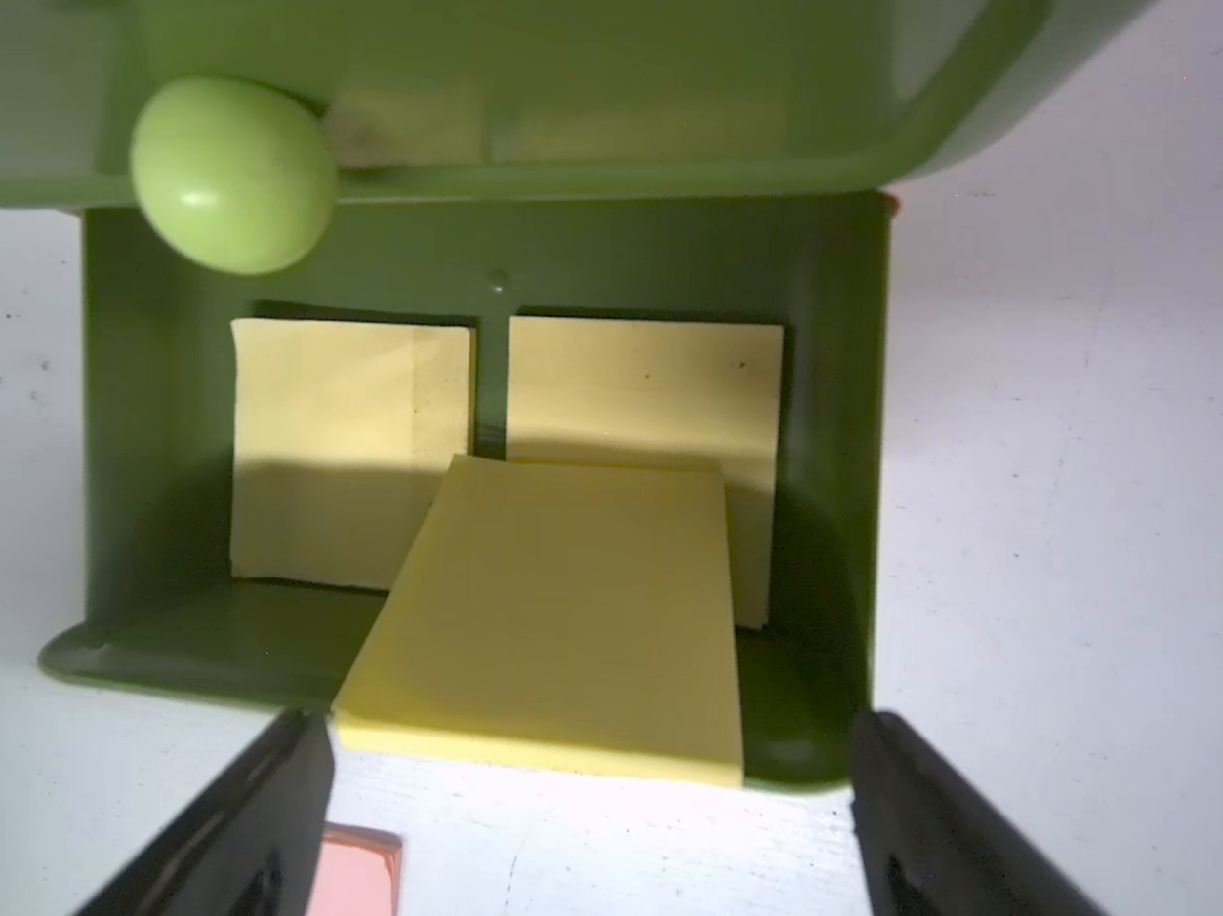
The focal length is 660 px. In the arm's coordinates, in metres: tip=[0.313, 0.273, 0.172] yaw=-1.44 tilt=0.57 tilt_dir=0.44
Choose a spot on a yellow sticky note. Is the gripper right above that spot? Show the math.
Yellow sticky note: pixel (571, 566)
Where the gripper would land: (654, 550)
Error right in the picture ≈ -0.014 m
Error up in the picture ≈ 0.012 m (measured in the arm's xy plane; from this camera angle, the point appears below the landing spot)
Picture right, in the arm's axes = (cos(yaw), sin(yaw)) = (cos(-1.44), sin(-1.44)) = (0.130, -0.991)
Picture up, in the arm's axes = (-sin(yaw), cos(yaw)) = (0.991, 0.130)
Move = error right · picture right + error up · picture up = -0.014 · (0.130, -0.991) + 0.012 · (0.991, 0.130) = (0.010, 0.015) m
New position = tip + move = (0.313, 0.273) + (0.010, 0.015) = (0.323, 0.288) m
Length of the move = √(0.010² + 0.015²) = 0.018 m
Lined up (within 0.02 m)? 0.018 < 0.02, so yes
